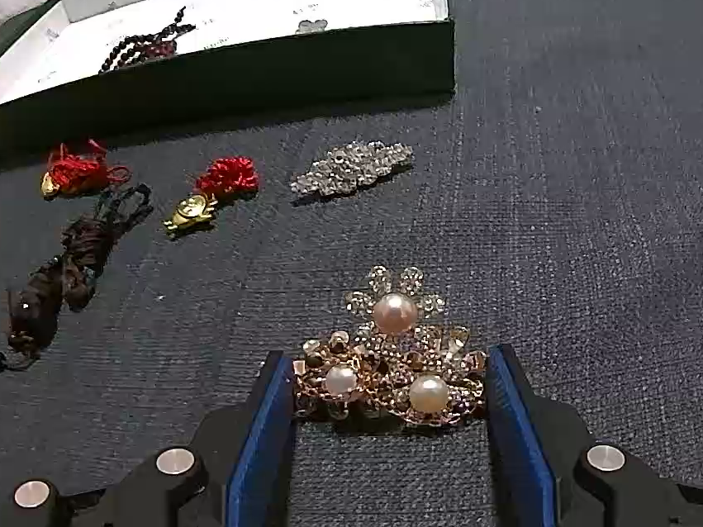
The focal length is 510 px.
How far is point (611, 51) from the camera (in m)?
0.23
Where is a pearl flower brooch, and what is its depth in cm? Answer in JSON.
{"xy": [409, 367], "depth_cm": 11.9}
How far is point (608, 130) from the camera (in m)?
0.19
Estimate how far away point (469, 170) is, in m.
0.18
